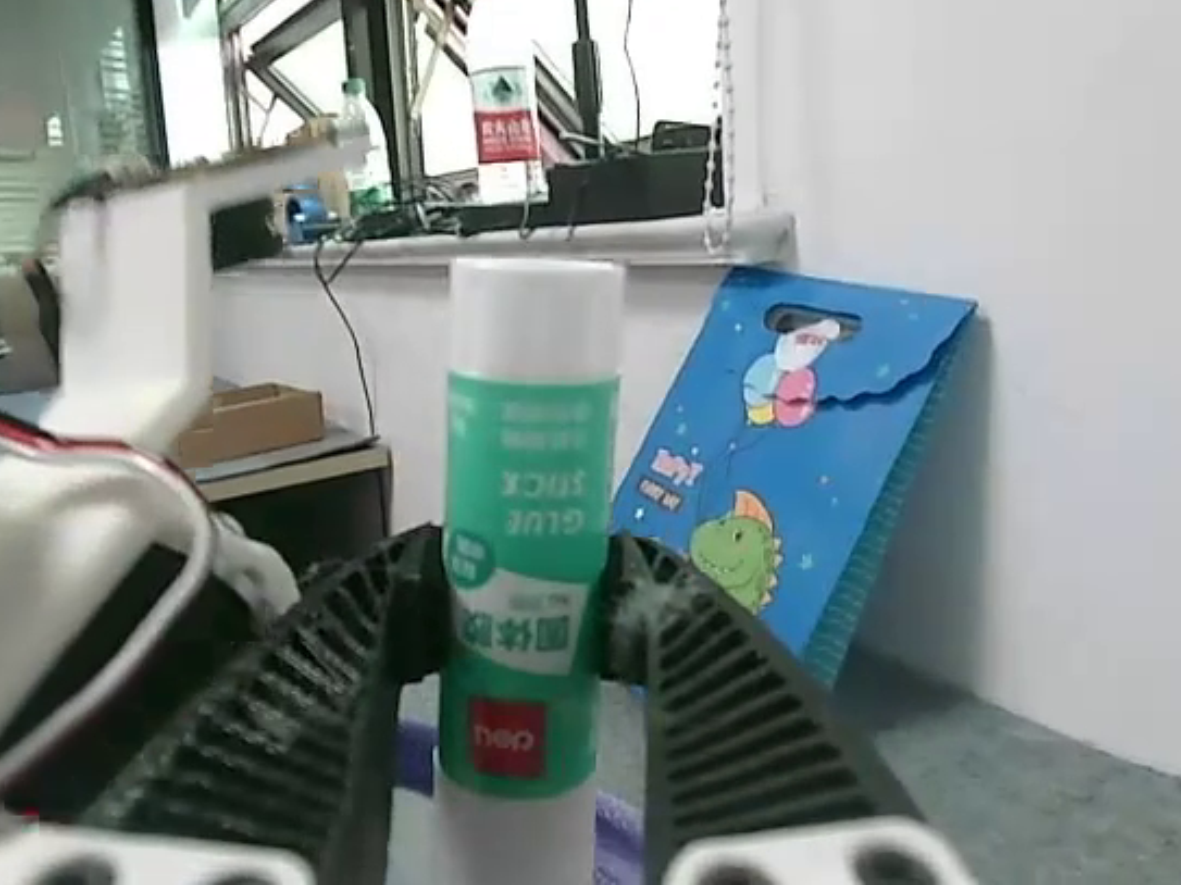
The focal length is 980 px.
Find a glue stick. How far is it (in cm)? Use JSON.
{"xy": [533, 494], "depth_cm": 11.4}
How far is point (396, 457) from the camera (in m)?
1.184
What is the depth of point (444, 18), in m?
1.397
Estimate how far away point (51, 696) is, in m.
0.116
